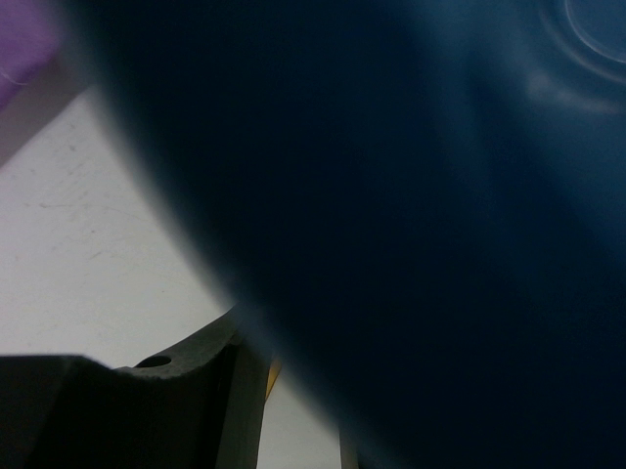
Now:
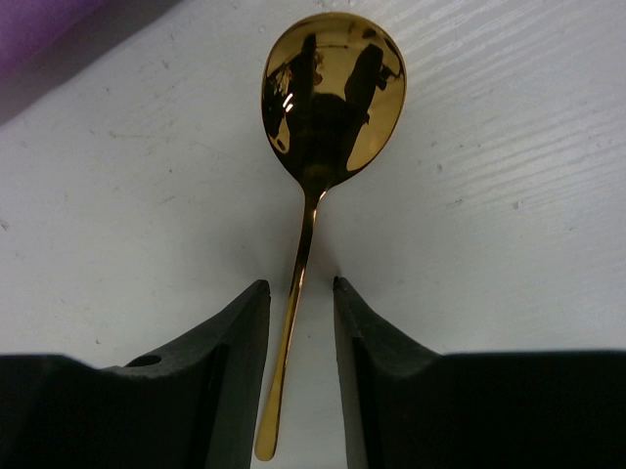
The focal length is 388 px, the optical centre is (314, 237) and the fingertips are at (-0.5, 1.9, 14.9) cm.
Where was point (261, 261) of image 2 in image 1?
[180, 300]
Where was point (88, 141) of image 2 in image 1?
[25, 212]
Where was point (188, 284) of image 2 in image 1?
[125, 325]
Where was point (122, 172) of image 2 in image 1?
[56, 235]
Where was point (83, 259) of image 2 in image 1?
[38, 308]
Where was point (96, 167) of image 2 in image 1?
[35, 232]
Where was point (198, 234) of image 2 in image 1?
[125, 282]
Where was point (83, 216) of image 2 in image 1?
[32, 273]
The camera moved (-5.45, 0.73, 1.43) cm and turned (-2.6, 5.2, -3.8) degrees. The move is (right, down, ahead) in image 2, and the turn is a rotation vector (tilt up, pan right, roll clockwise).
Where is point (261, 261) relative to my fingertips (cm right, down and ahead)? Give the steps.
Same point in image 1: (180, 300)
Lens distortion: small
With the camera's turn undone = (180, 300) rotated by (2.6, -5.2, 3.8) degrees = (137, 274)
Shift in x = 137 − 261 = -124 px
Pixels from centre = 137 − 314 = -177 px
Depth = (focal length × move right − pixels from centre × move ahead) / shift = (388 × (-5.45) − (-177) × 1.43) / (-124) = (-2114.6 − (-253.11)) / (-124) = -1861.49 / (-124) = 15.0 cm
Right of the camera = (x − centre x) × depth / focal length = (261 − 314) × 15.0 / 388 = -2.0 cm
Down from the camera = (y − centre y) × depth / focal length = (261 − 237) × 15.0 / 388 = 0.9 cm
From the fingertips = (right, down, depth) − fingertips = (-2.0, 0.9, 15.0) − (-0.5, 1.9, 14.9) = (-1.5, -1.0, 0.1) cm
Would the fingertips close on that exact spot? maybe
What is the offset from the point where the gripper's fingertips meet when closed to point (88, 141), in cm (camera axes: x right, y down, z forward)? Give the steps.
Same point in image 1: (25, 212)
Lens distortion: small
With the camera's turn undone = (25, 212) rotated by (2.6, -5.2, 3.8) degrees = (-32, 170)
Shift in x = -32 − 88 = -120 px
Pixels from centre = -32 − 314 = -346 px
Depth = (focal length × move right − pixels from centre × move ahead) / shift = (388 × (-5.45) − (-346) × 1.43) / (-120) = (-2114.6 − (-494.78)) / (-120) = -1619.82 / (-120) = 13.5 cm
Right of the camera = (x − centre x) × depth / focal length = (88 − 314) × 13.5 / 388 = -7.9 cm
Down from the camera = (y − centre y) × depth / focal length = (141 − 237) × 13.5 / 388 = -3.3 cm
From the fingertips = (right, down, depth) − fingertips = (-7.9, -3.3, 13.5) − (-0.5, 1.9, 14.9) = (-7.4, -5.2, -1.4) cm
Would the fingertips close on that exact spot? no
